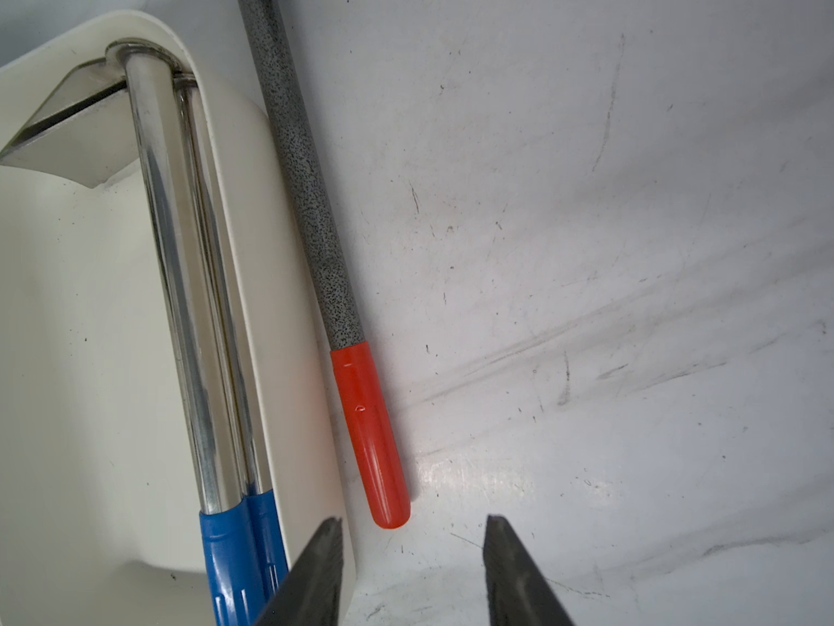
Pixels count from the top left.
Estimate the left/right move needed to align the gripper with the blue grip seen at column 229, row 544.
Close to 10.6 cm left.

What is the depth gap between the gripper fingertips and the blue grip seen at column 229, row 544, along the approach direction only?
Roughly 7.1 cm.

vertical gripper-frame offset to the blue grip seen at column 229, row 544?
Target offset 10.6 cm down.

